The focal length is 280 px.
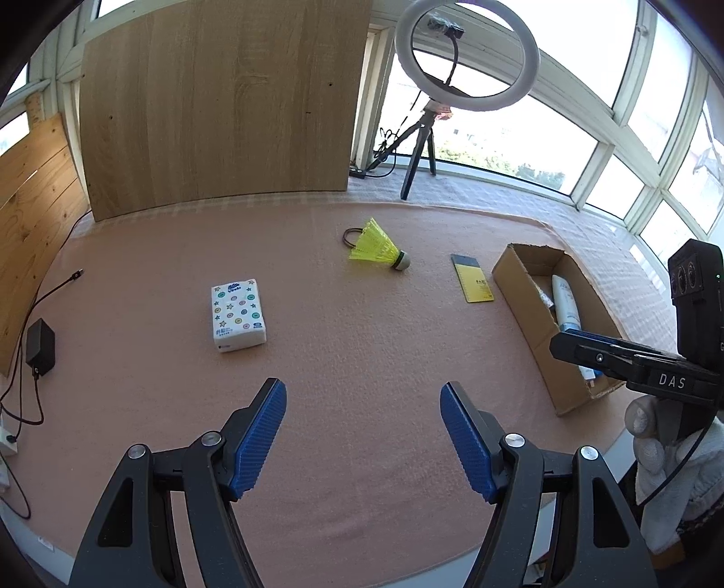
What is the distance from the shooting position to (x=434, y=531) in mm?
189

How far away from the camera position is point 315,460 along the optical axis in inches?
8.65

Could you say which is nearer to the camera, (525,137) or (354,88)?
(354,88)

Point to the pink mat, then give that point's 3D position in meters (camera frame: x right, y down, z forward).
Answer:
[340, 362], at (-0.024, 0.056, 0.285)

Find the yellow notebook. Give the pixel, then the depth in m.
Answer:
(473, 278), 0.403 m

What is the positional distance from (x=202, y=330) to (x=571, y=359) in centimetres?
34.7

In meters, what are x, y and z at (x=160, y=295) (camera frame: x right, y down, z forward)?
(-0.265, -0.017, 0.292)

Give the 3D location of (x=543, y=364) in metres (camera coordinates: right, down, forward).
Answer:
(0.240, 0.075, 0.311)

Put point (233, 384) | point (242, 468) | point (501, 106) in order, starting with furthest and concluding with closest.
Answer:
point (501, 106) → point (233, 384) → point (242, 468)

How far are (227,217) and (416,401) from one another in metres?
0.397

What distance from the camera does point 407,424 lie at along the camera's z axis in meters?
0.255

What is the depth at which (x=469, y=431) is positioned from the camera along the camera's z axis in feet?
0.265

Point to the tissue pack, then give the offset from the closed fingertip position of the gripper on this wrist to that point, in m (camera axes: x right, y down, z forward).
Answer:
[238,315], offset (-0.128, -0.028, 0.134)

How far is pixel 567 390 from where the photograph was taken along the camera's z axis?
10.43 inches

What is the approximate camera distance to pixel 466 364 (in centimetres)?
30.8

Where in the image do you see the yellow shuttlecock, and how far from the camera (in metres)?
(378, 249), 0.357 metres

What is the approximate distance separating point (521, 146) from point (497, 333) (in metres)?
0.692

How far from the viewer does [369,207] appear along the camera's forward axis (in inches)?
18.78

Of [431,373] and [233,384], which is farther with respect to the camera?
[431,373]

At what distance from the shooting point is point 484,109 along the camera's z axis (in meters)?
0.384

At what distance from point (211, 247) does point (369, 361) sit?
0.280 m
